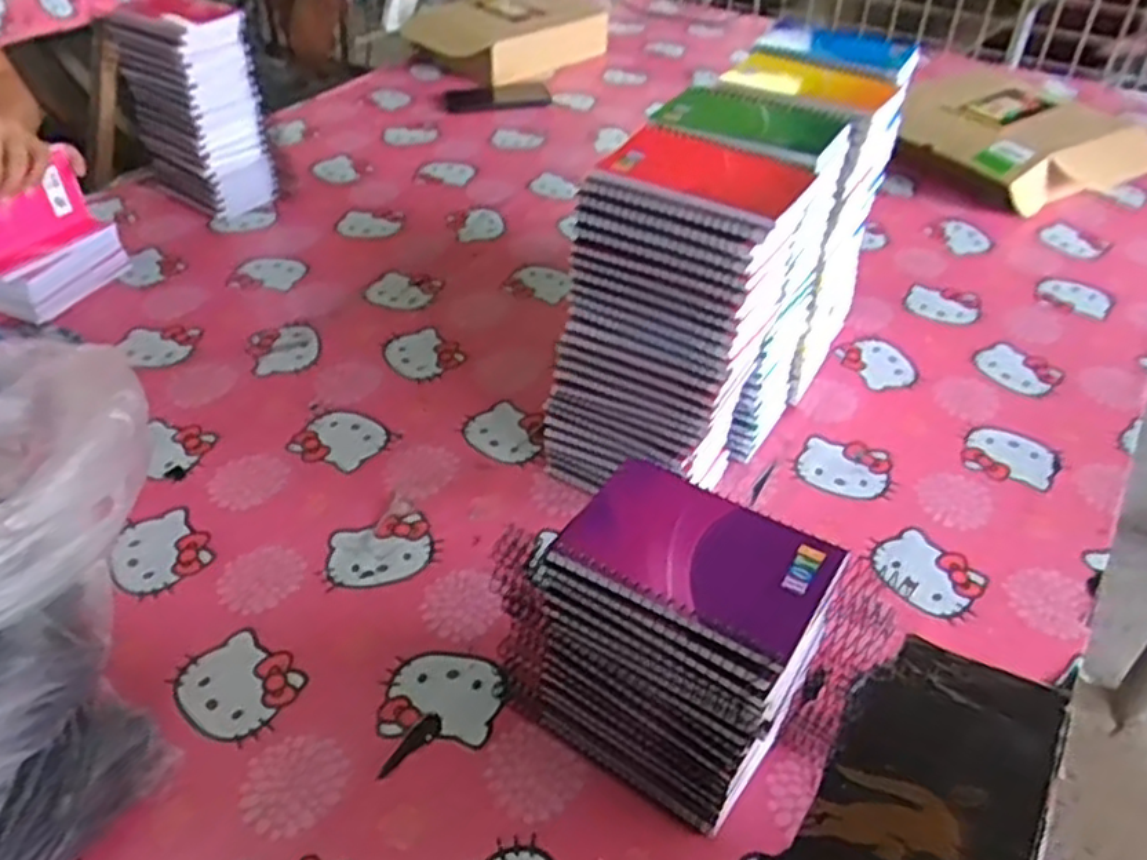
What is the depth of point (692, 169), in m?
0.585
